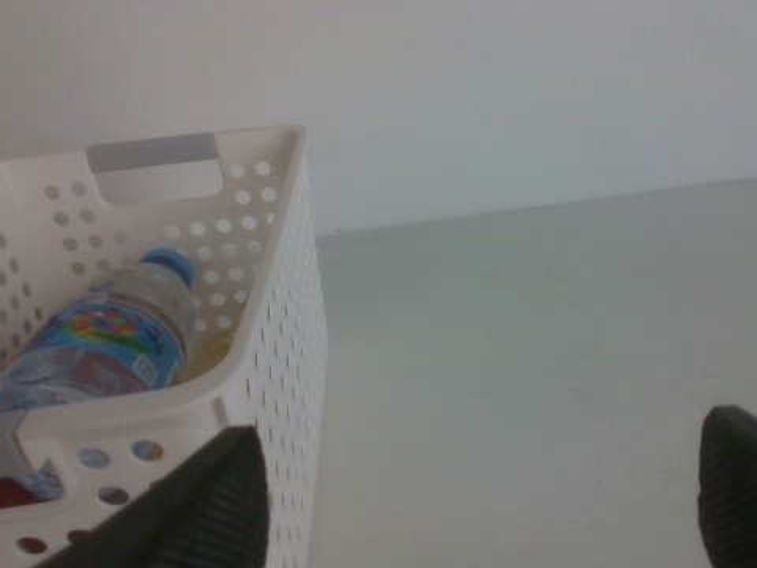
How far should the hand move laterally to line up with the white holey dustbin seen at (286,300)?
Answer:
From here, 0.081 meters left.
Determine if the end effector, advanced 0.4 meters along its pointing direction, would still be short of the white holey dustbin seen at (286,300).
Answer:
nope
